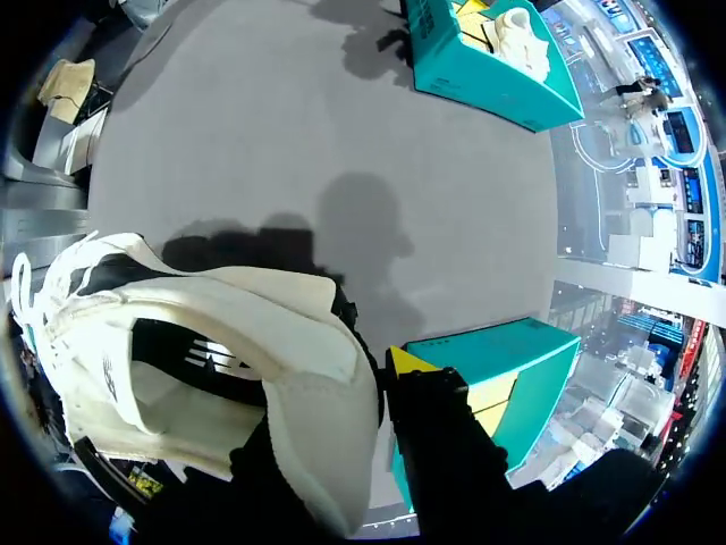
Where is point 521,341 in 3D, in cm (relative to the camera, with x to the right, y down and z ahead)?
(24.9, 12.9, 32.0)

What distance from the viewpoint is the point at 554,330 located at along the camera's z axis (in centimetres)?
33.1

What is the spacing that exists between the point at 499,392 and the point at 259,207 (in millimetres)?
589

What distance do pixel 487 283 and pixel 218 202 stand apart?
0.438 m

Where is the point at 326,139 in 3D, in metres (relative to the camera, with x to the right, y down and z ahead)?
(-0.058, -0.168, 0.296)

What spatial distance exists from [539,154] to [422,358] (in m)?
0.468

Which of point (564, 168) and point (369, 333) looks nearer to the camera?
point (369, 333)

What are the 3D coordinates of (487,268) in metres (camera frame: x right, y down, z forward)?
(0.203, 0.011, 0.377)

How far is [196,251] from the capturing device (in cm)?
27.5

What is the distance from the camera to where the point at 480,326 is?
0.390 m

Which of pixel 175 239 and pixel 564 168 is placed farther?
pixel 564 168

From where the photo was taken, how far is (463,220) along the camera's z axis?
13.97 inches

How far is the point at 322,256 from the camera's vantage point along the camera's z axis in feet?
1.036

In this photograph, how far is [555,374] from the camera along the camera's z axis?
327 mm

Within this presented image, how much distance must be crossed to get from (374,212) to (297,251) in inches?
4.56

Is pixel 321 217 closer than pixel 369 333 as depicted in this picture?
Yes

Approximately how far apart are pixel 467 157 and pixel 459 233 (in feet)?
0.422

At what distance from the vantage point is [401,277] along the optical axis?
34.4 centimetres

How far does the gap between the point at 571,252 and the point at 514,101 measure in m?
0.384

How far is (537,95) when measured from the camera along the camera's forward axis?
23.7 centimetres

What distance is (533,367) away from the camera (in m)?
0.388
